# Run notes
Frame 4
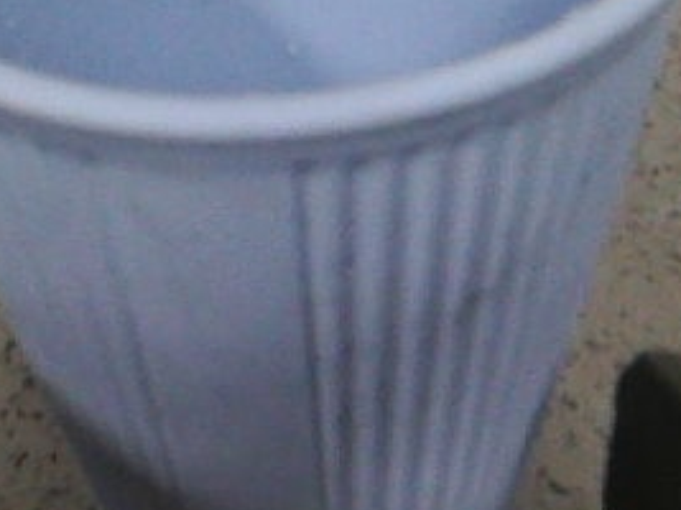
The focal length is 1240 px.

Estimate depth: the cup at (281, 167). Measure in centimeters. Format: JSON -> {"estimate_cm": 9.7}
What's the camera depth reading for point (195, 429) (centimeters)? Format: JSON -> {"estimate_cm": 12.9}
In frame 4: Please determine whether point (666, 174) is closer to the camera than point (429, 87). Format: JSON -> {"estimate": false}
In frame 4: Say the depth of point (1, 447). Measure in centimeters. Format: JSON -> {"estimate_cm": 21.1}
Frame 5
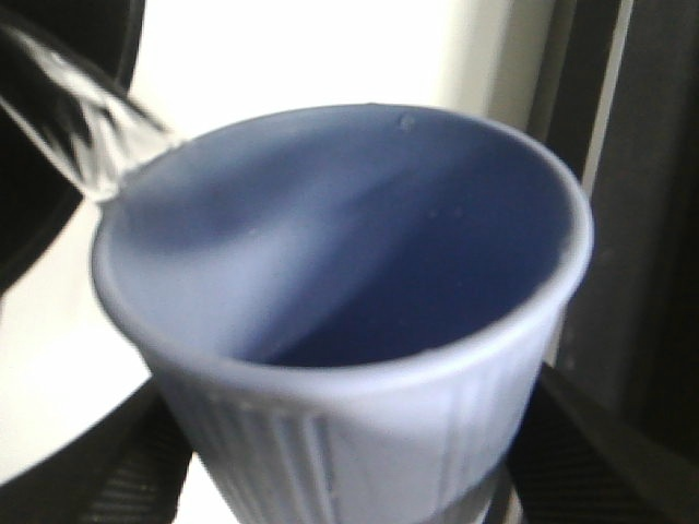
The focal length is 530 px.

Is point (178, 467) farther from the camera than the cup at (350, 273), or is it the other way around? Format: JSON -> {"estimate": "cup at (350, 273)"}
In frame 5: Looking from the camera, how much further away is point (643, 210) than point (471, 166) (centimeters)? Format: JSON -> {"estimate_cm": 18.2}
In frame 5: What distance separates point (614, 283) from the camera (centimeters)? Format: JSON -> {"estimate_cm": 30.4}
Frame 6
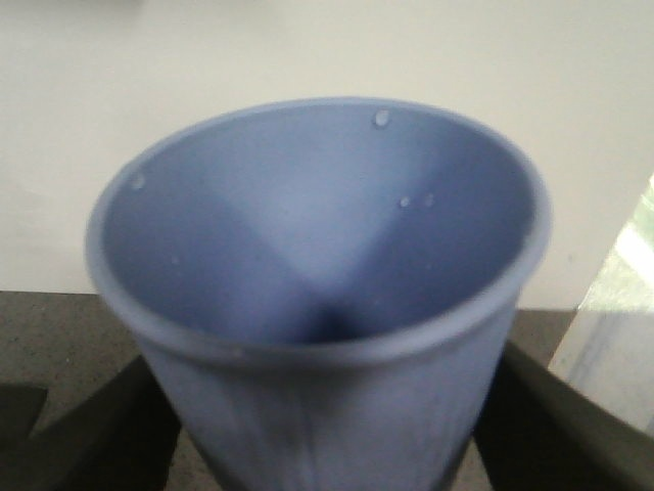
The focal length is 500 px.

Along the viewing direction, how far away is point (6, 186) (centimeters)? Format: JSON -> {"estimate_cm": 39.5}
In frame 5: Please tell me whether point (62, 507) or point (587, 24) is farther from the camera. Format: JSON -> {"estimate": "point (587, 24)"}
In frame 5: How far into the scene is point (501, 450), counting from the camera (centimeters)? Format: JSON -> {"estimate_cm": 9.4}
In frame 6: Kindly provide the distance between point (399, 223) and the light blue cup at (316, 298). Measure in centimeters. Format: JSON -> {"estimate_cm": 3.9}
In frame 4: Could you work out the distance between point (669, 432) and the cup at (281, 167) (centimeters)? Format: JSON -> {"estimate_cm": 3.7}
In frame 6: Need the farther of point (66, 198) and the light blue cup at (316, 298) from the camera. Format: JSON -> {"estimate": "point (66, 198)"}
